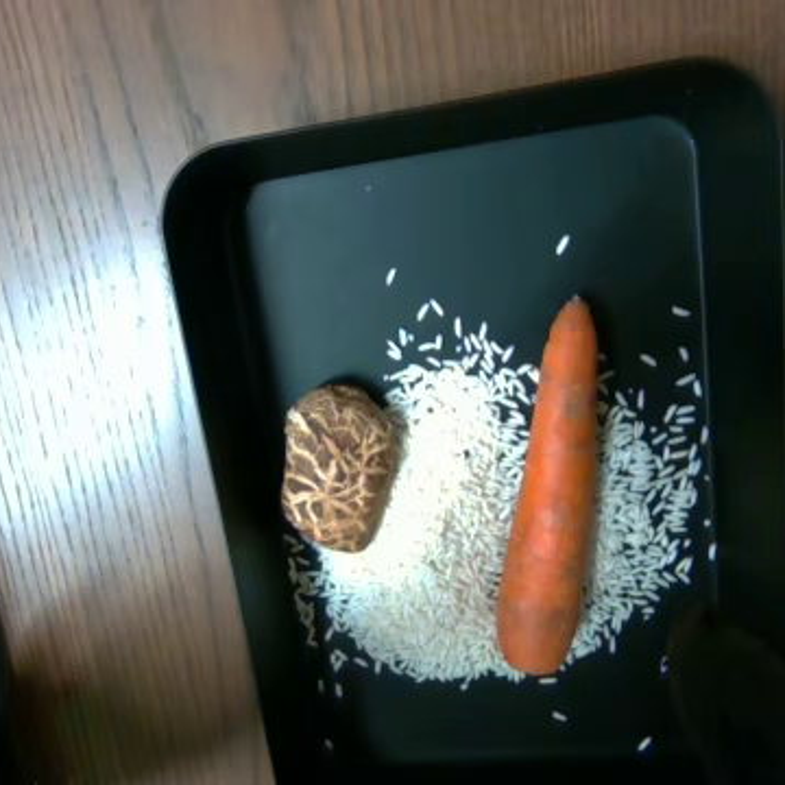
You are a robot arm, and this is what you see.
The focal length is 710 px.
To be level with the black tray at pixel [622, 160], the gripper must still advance eighteen centimetres.
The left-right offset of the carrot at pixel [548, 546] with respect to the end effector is seven centimetres to the right.
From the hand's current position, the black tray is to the right.
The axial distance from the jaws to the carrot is thirteen centimetres.
